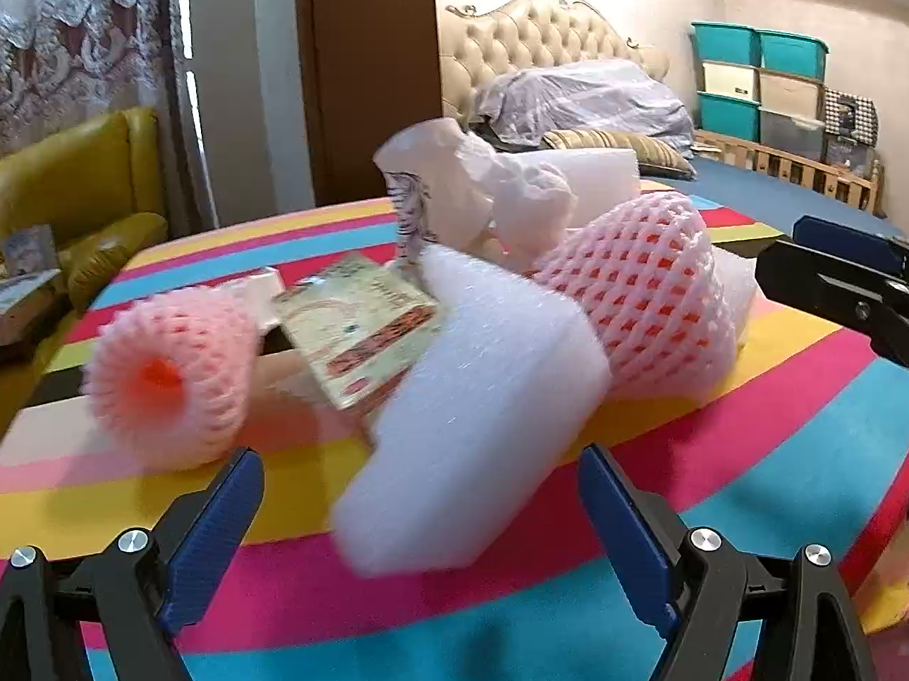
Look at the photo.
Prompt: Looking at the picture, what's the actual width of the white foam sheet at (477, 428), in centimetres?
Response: ~5.1 cm

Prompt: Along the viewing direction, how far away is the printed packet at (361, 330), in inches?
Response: ~6.3 in

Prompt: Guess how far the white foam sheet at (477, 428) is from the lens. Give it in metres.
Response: ~0.103 m

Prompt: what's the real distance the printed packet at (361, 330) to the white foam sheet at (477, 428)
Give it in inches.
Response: ~2.8 in

